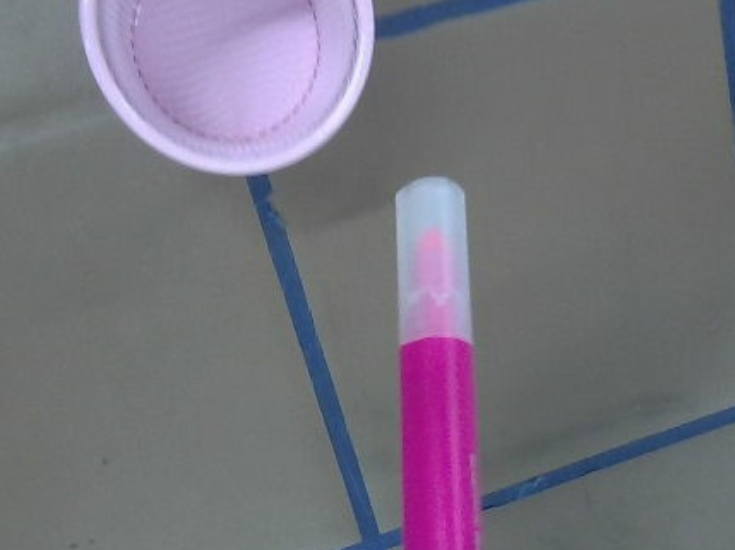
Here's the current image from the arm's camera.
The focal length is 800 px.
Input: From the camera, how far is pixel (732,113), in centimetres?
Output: Approximately 40 cm.
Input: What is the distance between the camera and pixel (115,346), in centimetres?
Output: Approximately 37 cm.
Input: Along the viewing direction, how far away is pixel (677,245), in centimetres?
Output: Approximately 41 cm.
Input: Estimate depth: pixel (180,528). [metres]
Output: Approximately 0.39 m.
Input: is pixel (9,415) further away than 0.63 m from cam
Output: No.
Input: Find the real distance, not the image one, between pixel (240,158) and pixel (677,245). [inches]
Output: Approximately 10 in.
